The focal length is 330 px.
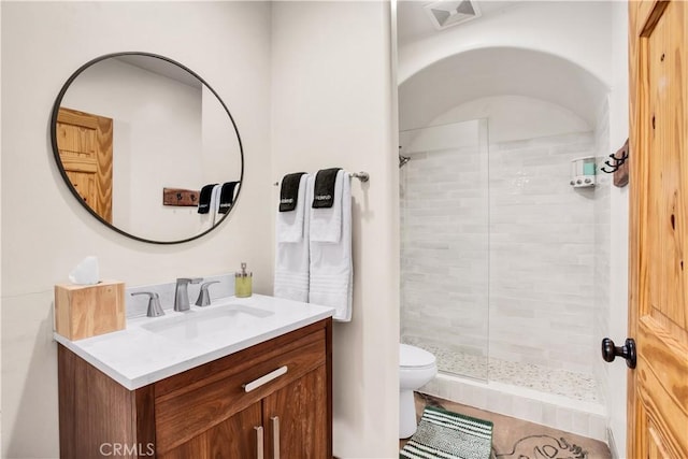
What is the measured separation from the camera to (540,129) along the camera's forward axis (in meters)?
2.48

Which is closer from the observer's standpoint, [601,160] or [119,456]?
[119,456]

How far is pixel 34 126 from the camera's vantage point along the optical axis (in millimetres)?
1055

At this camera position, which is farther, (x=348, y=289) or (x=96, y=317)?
(x=348, y=289)

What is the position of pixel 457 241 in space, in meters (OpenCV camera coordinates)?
(0.94, 0.10, 2.74)

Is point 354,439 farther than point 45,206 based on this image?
Yes

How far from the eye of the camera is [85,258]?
1135 millimetres

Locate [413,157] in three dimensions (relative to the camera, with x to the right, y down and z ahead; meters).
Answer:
(0.61, -0.63, 2.88)

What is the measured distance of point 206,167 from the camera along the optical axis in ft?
5.04

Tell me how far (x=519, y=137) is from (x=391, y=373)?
6.86ft

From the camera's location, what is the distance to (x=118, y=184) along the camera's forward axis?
1.26 meters

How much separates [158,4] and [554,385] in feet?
9.89

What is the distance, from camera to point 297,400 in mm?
1171

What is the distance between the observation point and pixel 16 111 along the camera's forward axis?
3.34ft

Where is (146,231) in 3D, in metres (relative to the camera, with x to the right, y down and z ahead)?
(-0.79, 0.01, 1.32)

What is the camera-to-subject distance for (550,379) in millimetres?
2271

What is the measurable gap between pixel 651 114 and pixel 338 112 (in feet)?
3.78

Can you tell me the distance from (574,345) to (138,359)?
108 inches

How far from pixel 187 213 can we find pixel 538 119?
250 centimetres

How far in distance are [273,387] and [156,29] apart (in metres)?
1.47

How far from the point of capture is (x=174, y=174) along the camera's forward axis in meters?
1.43

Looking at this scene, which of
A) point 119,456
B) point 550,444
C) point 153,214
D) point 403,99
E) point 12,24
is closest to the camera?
point 119,456

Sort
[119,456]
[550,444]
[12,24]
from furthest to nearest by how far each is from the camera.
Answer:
[550,444] > [12,24] > [119,456]
